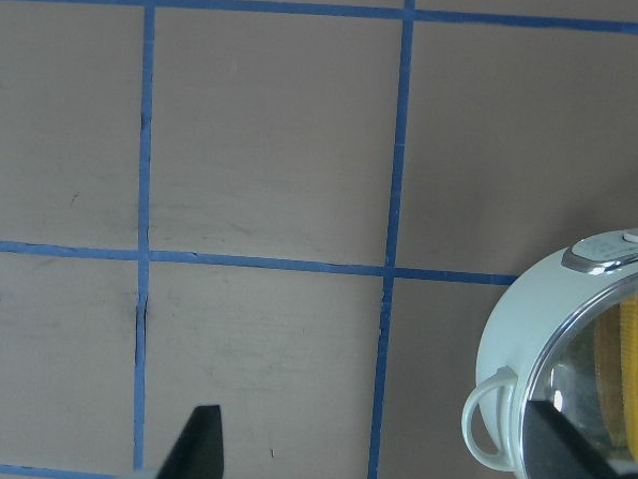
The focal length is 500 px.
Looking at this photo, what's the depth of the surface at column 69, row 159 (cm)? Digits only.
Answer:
48.2
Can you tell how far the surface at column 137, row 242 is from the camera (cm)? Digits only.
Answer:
48.7
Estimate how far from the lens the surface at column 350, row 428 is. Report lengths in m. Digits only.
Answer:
0.495
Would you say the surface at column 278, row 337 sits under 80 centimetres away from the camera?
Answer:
yes
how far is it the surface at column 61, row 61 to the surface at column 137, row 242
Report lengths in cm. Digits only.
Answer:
18.5
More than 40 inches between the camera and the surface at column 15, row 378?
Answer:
no
